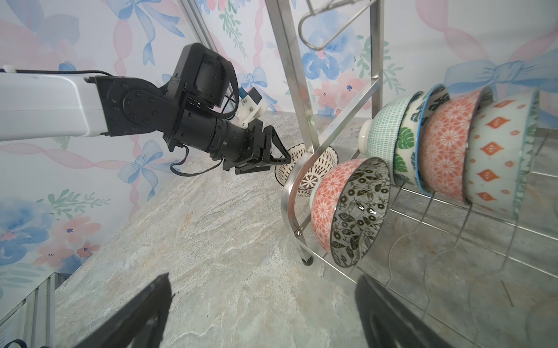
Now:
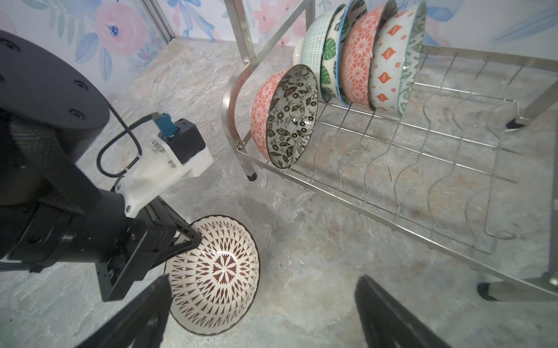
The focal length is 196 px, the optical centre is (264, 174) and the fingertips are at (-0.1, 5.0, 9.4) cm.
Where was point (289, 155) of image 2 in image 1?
[355, 248]
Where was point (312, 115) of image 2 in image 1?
[383, 203]
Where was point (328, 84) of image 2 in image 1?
[404, 172]
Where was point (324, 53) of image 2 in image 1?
[398, 142]
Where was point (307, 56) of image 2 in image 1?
[376, 143]
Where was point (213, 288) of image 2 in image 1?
out of view
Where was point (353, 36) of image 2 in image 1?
[435, 125]
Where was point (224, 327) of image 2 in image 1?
out of view
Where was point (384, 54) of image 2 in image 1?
[485, 149]
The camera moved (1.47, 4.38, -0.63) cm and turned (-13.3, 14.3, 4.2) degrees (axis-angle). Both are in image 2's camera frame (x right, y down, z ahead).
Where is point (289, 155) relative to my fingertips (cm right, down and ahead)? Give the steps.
In image 1: (355, 248)
Lens distortion: small, but non-square pixels can throw off triangulation
Depth by eye ≈ 27.8 cm
Right of the camera ≈ 3.6 cm
Down from the camera ≈ -2.4 cm
Offset = (right, down, depth) − fingertips = (3.6, -2.4, 27.8) − (-0.1, 5.0, 9.4) = (3.7, -7.4, 18.4) cm
Between the fingers? no
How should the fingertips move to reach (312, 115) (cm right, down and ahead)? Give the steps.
In image 1: (383, 203)
Lens distortion: small, but non-square pixels can throw off triangulation
Depth by eye ≈ 28.2 cm
Right of the camera ≈ 7.0 cm
Down from the camera ≈ -8.0 cm
Offset = (right, down, depth) − fingertips = (7.0, -8.0, 28.2) − (-0.1, 5.0, 9.4) = (7.1, -13.0, 18.8) cm
Between the fingers? no
